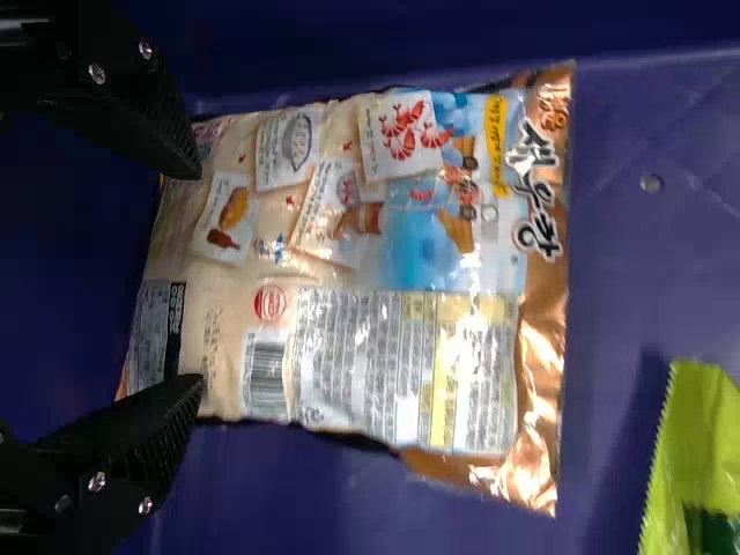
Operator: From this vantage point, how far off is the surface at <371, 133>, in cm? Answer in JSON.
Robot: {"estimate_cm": 18.4}
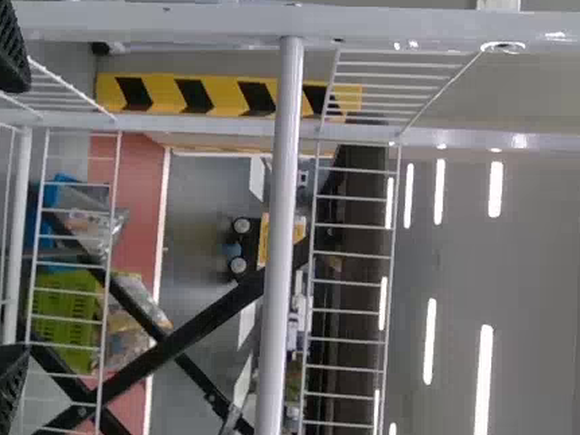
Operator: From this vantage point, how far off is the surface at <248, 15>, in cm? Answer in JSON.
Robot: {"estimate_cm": 24.4}
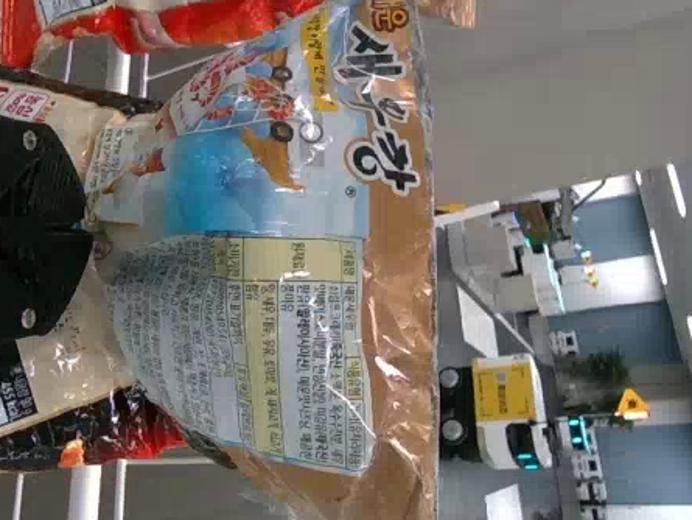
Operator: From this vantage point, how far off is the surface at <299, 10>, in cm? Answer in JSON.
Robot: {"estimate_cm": 24.9}
